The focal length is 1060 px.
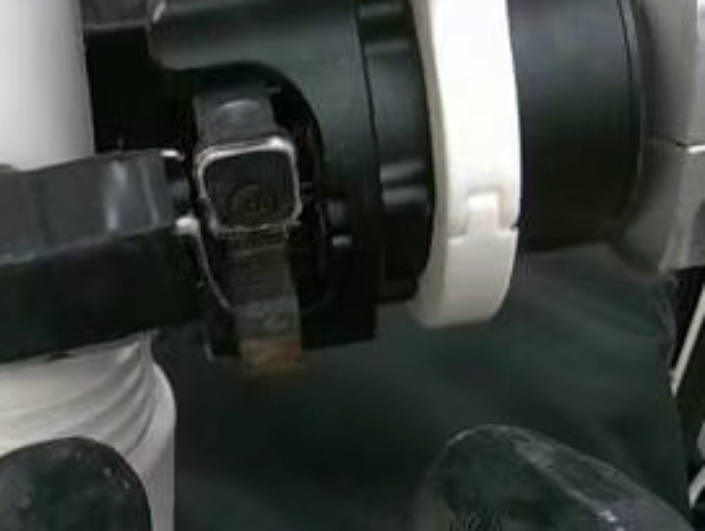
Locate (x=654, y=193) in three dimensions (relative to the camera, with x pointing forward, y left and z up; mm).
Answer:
(151, -39, 9)

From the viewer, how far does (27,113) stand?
0.133m

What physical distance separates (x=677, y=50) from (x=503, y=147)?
25 mm

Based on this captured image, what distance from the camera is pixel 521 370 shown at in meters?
0.239

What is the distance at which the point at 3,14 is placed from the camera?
0.422 ft

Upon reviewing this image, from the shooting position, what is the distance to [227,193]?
0.415 feet

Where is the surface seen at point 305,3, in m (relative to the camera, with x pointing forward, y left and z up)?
(0.135, 0.006, 0.032)

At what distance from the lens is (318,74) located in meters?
0.134

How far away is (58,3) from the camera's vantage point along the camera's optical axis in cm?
13.5

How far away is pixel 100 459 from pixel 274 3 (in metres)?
0.064

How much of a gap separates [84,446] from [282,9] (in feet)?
0.207

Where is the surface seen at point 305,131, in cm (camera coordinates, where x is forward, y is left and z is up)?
(13.6, 0.6, 1.6)

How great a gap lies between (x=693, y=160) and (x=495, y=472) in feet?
0.231

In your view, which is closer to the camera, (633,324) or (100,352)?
(100,352)

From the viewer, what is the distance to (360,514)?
200 mm

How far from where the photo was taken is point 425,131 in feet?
0.449

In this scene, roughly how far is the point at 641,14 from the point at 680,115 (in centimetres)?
1.4

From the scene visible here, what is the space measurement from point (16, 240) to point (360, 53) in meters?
0.048

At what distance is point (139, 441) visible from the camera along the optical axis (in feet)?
0.507

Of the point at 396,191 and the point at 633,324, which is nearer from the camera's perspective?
the point at 396,191
